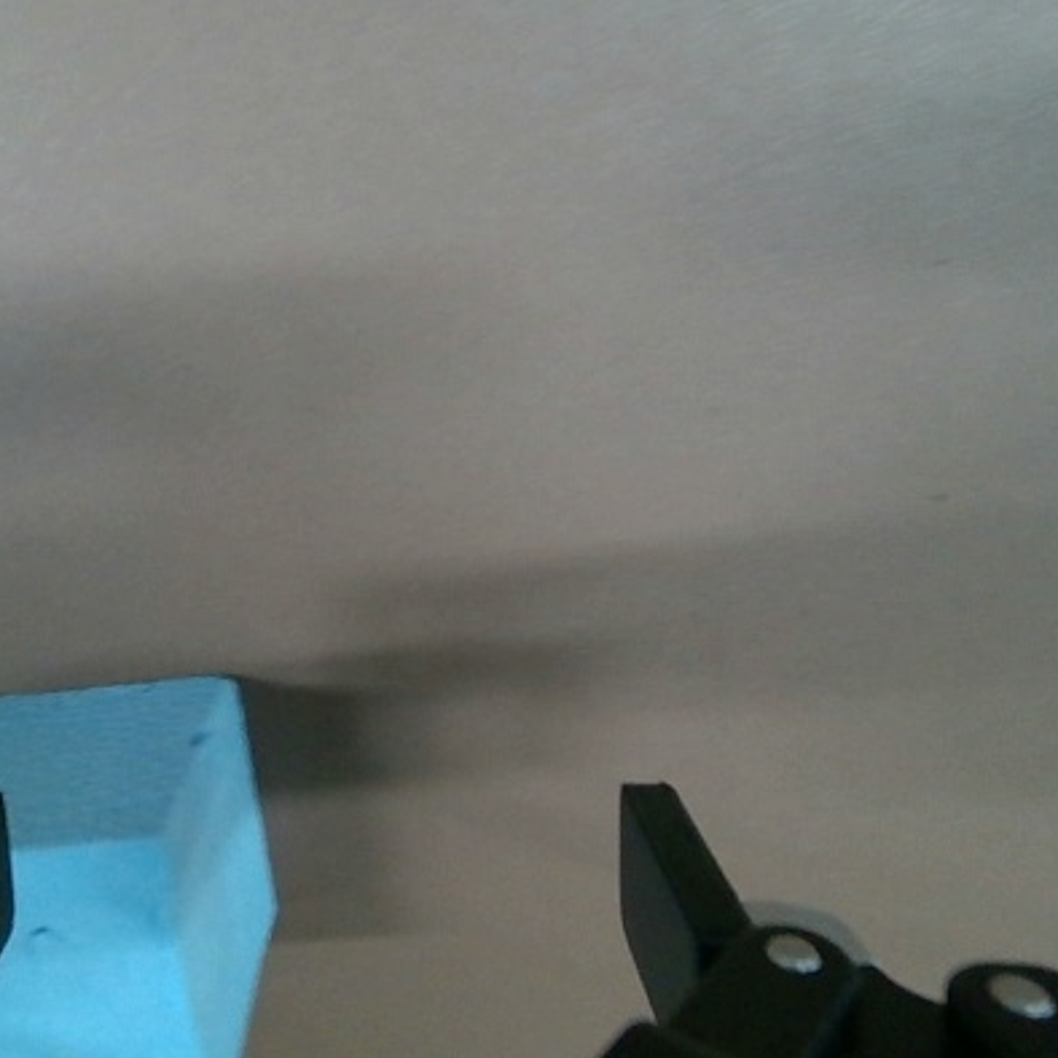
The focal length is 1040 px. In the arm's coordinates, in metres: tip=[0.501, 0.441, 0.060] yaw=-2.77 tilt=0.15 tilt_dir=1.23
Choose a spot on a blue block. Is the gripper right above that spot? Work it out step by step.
Blue block: at (130, 962)
Where the gripper would land: (362, 637)
Offset right in the picture ≈ -0.032 m
Offset up in the picture ≈ -0.029 m
Picture right, in the arm's axes = (cos(yaw), sin(yaw)) = (cos(-2.77), sin(-2.77)) = (-0.932, -0.363)
Picture up, in the arm's axes = (-sin(yaw), cos(yaw)) = (0.363, -0.932)
Move = offset right × picture right + offset up × picture up = -0.032 × (-0.932, -0.363) + (-0.029) × (0.363, -0.932) = (0.019, 0.039) m
Goal = tip + move = (0.501, 0.441) + (0.019, 0.039) = (0.520, 0.480) m
Distance to move = √(0.019² + 0.039²) = 0.043 m
Lined up (within 0.02 m)? 0.043 ≥ 0.02, so no
